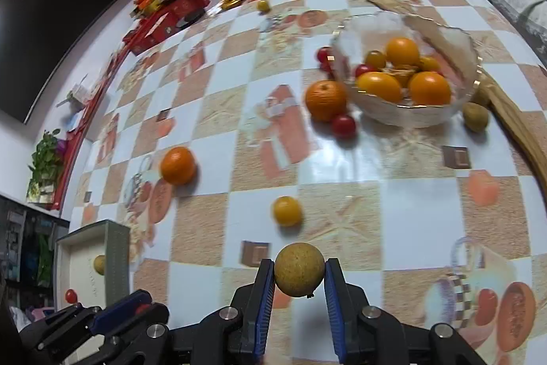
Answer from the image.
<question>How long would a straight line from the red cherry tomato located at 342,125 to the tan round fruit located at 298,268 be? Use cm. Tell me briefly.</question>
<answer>Around 12 cm, point to point.</answer>
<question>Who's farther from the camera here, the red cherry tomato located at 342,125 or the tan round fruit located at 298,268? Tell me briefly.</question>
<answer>Probably the red cherry tomato.</answer>
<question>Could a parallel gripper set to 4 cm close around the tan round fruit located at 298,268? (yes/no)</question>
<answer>Yes.</answer>
